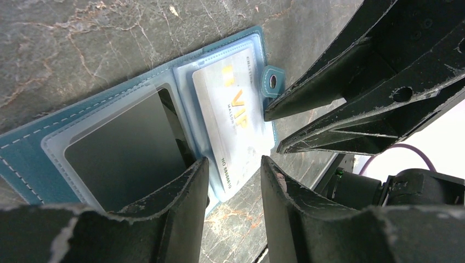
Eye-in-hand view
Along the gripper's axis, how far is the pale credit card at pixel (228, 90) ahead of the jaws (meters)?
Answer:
0.032
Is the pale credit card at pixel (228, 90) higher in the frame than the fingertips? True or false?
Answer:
True.
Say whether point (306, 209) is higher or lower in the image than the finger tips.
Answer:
Lower.
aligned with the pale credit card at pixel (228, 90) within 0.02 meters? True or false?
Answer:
False.
